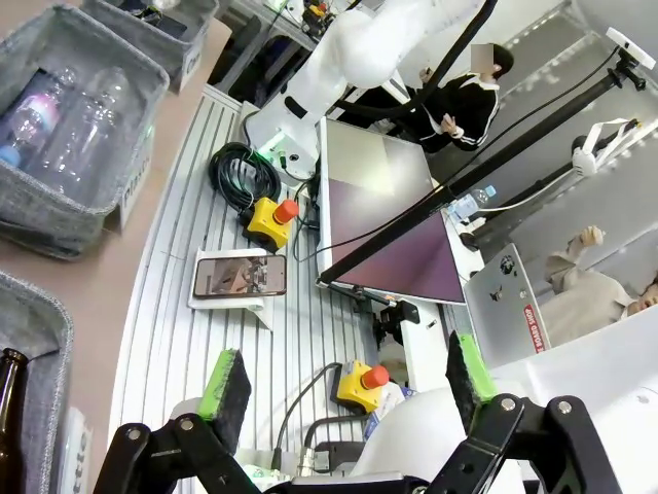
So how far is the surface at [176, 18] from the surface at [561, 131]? Roughly 273.6 cm.
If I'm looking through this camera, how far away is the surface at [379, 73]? Roughly 63.8 cm.
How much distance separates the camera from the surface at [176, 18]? Roughly 62.7 cm.
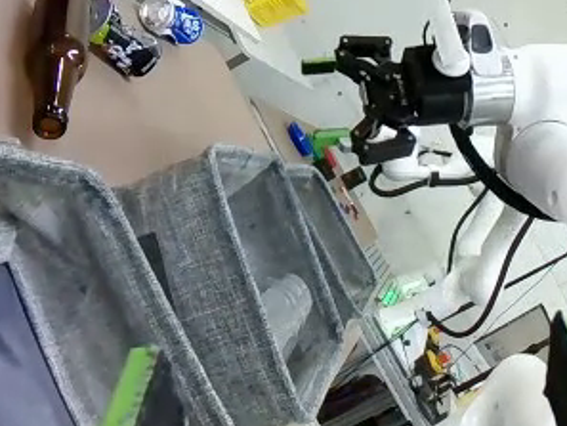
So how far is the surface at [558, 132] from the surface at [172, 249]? Roughly 41.4 cm.
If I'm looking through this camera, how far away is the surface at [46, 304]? Roughly 41.2 cm.
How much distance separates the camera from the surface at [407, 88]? Roughly 68.2 cm.
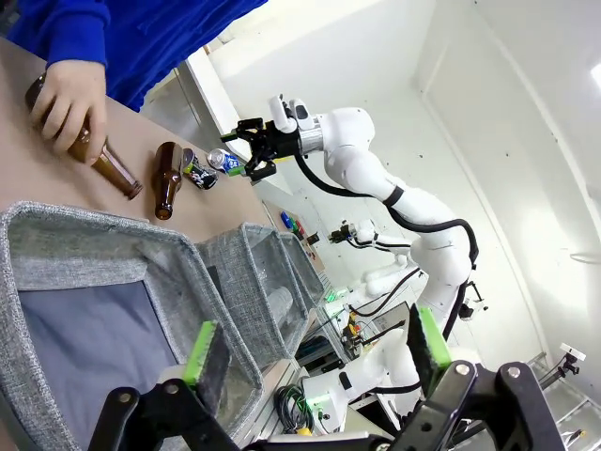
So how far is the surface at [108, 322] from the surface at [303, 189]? Roughly 330.8 cm.
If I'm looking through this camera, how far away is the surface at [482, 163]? Roughly 284.6 cm.
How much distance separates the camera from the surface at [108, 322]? Roughly 29.8 cm.
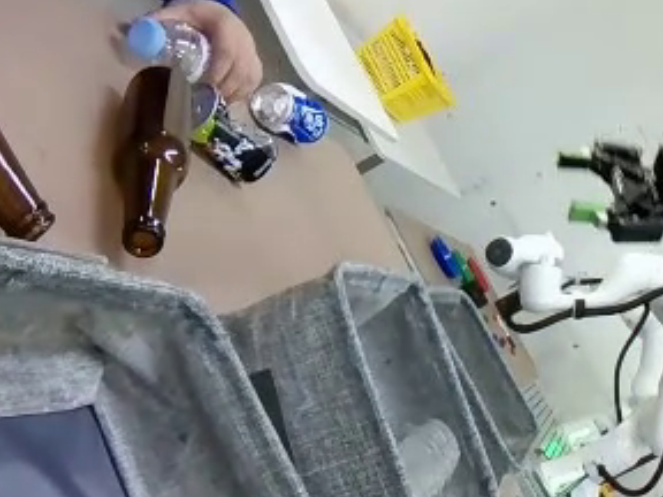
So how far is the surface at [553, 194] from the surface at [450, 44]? Roughly 79.6 cm.
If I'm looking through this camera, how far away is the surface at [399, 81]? Roughly 211.0 cm.
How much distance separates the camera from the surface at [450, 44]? Roughly 309.5 cm.
